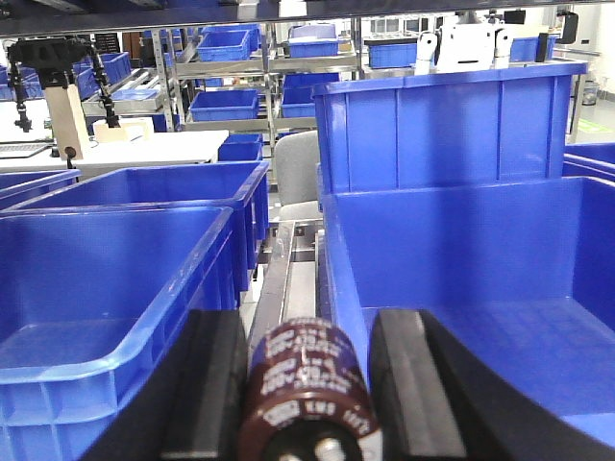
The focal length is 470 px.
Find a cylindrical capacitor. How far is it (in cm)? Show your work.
Position in the image: (306, 385)
Edges: (248, 388), (366, 388)
Span in the image = 366 - 248 = 118 px
True span ~ 2.5 cm
Depth = focal length * true span / span in the image = 470 * 2.5 / 118 = 10.0 cm
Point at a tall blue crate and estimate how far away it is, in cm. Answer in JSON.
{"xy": [442, 125], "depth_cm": 60.8}
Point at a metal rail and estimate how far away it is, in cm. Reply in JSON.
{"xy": [288, 265], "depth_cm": 87.5}
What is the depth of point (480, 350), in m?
0.541
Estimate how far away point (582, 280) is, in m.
0.598
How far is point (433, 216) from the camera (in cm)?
60.5
